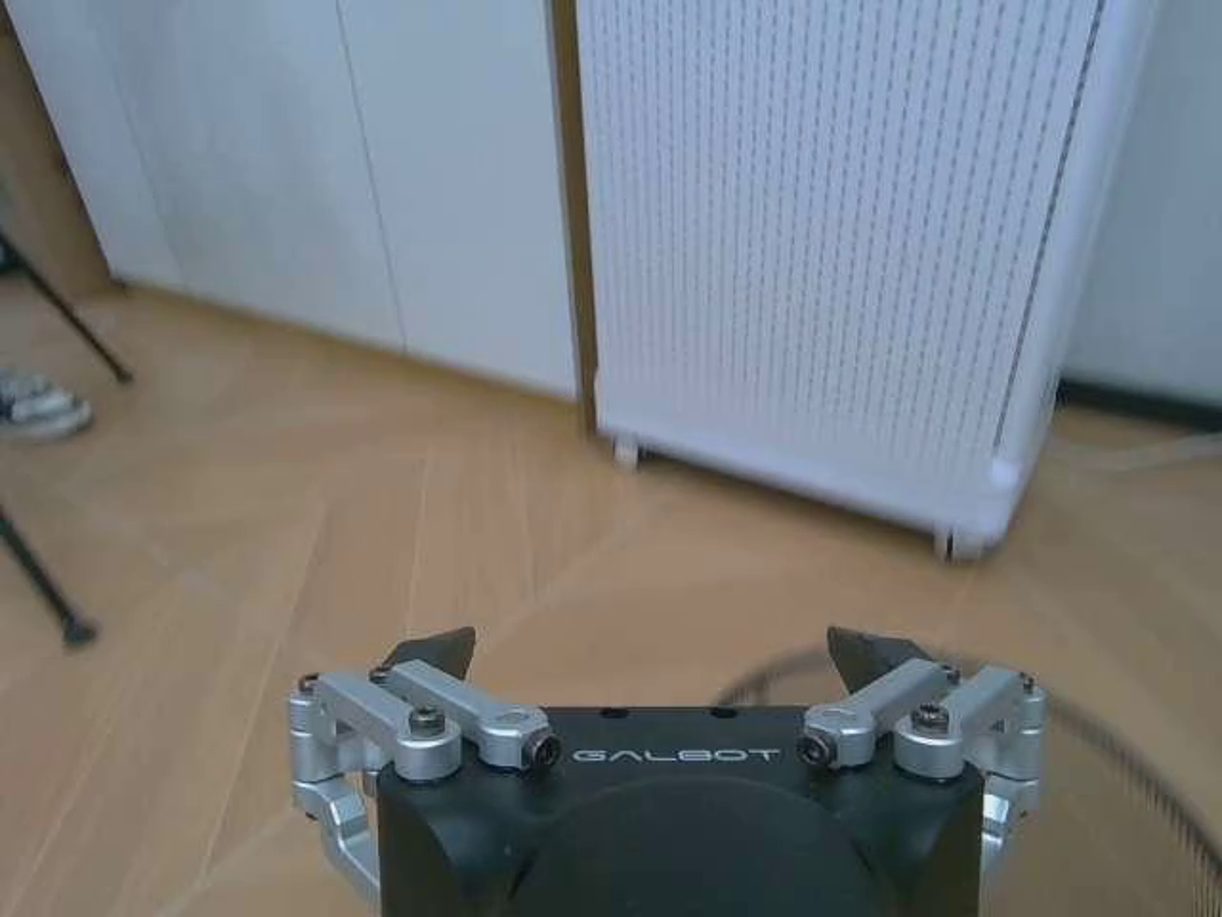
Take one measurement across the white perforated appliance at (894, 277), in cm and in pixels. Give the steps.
Actual span ≈ 54.9 cm
Endpoints: (594, 277), (1081, 277)
Apparent span = 1081 - 594 = 487 px
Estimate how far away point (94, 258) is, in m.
2.041
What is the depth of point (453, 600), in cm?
87.9
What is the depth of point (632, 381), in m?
1.027
